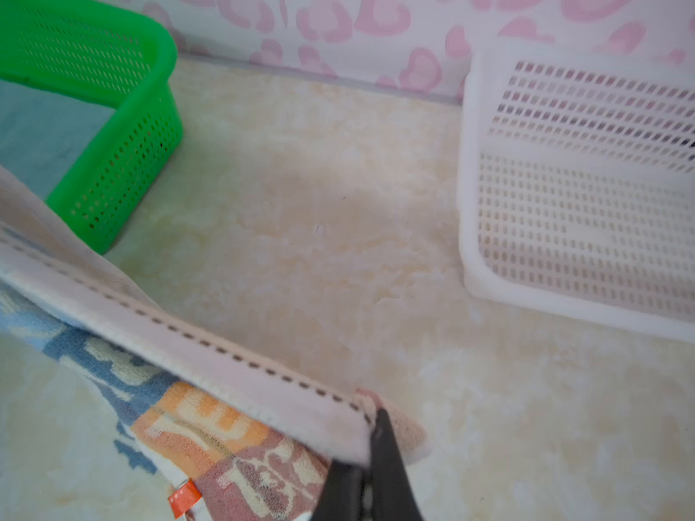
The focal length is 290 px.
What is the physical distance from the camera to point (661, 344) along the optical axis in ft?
0.897

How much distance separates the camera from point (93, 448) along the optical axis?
253 millimetres

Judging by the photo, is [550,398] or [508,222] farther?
[508,222]

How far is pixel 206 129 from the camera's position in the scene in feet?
1.248

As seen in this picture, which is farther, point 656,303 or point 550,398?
point 656,303

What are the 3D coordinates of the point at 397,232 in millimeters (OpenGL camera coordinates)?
(57, 30, -324)

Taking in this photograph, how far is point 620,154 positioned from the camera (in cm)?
32.9

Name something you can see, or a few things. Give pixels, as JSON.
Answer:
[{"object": "stitched cream hem", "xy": [202, 333]}, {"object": "white mesh basket", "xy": [617, 216]}]

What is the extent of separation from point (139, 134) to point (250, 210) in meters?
0.117

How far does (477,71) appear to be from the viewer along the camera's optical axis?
0.268m

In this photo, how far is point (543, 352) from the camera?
274 mm

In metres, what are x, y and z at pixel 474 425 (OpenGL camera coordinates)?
(0.114, -0.137, -0.252)

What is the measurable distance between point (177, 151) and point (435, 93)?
1.174ft

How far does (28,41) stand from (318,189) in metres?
0.381

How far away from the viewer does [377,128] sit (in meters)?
0.381

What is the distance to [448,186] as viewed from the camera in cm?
34.6

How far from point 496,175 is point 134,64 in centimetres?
43.4

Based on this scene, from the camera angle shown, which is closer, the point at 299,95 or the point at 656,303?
the point at 656,303
